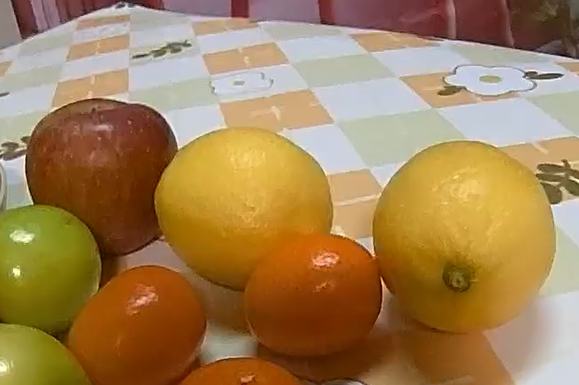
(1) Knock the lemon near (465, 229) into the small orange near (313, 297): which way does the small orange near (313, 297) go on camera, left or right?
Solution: Left
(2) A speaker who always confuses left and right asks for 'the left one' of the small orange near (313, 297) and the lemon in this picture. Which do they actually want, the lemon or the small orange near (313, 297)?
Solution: The lemon
